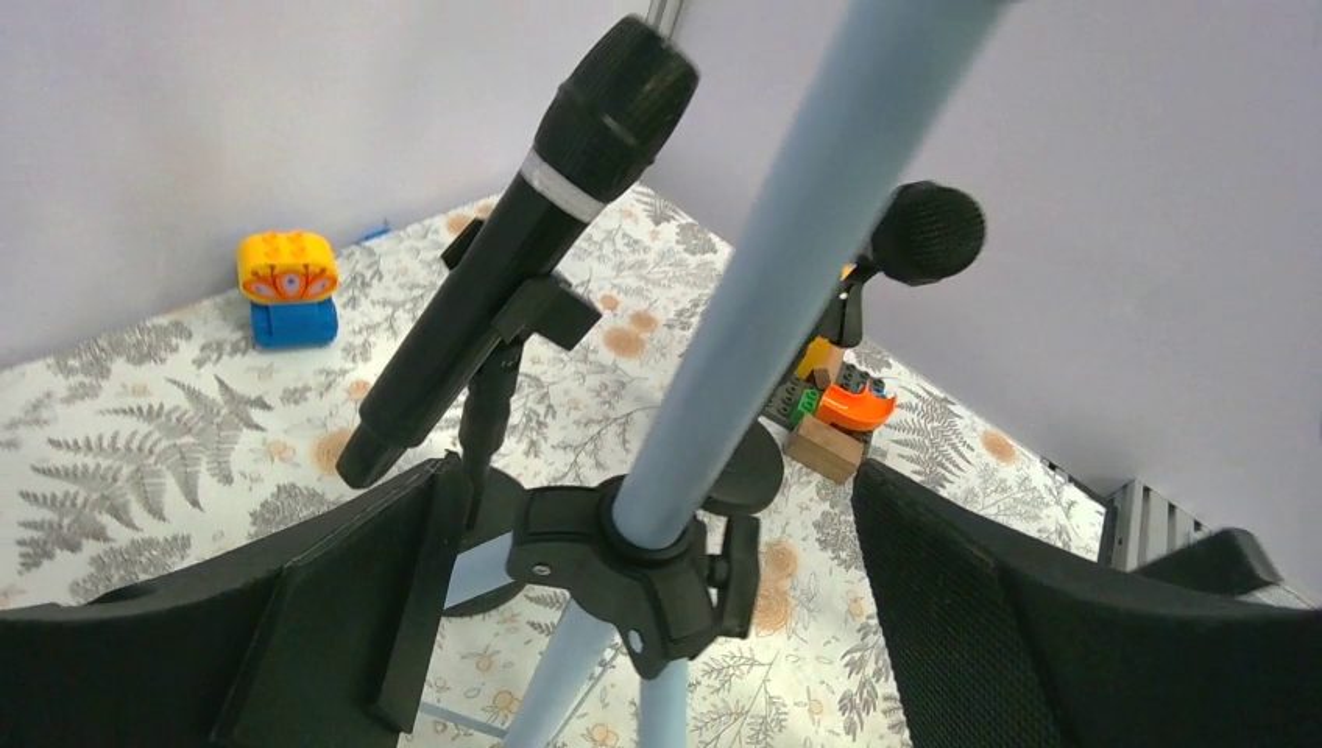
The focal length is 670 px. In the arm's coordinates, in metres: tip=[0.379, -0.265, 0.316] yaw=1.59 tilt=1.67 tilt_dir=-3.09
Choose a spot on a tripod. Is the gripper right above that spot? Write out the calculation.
Tripod: at (608, 541)
Spot straight below the gripper: (654, 465)
Gap right in the picture ~ -0.002 m
Gap up in the picture ~ -0.001 m
Picture right, in the arm's axes = (cos(yaw), sin(yaw)) = (cos(1.59), sin(1.59)) = (-0.019, 1.000)
Picture up, in the arm's axes = (-sin(yaw), cos(yaw)) = (-1.000, -0.019)
Move = gap right * picture right + gap up * picture up = -0.002 * (-0.019, 1.000) + (-0.001) * (-1.000, -0.019) = (0.001, -0.002) m
Goal = tip + move = (0.379, -0.265) + (0.001, -0.002) = (0.380, -0.267) m
Length of the move = sqrt(0.001**2 + (-0.002)**2) = 0.002 m
Lined up (within 0.02 m)? 0.002 < 0.02, so yes
